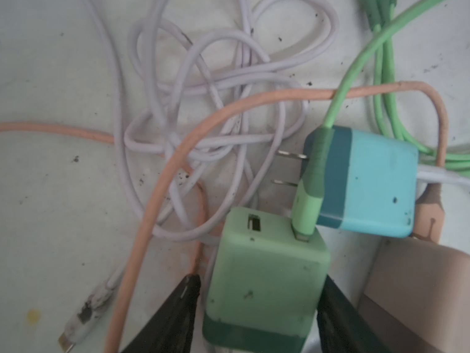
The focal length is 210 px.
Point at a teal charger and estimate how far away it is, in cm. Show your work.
Position in the image: (371, 171)
Endpoints: (363, 232), (379, 135)
Size in the image = √((379 - 363)² + (232 - 135)²) = 98 px
Actual size ≈ 3.9 cm
Distance = focal length · actual size / size in the image = 210 · 3.9 / 98 = 8.4 cm
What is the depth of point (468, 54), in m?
0.126
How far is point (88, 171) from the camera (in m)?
0.103
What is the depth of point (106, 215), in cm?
10.2
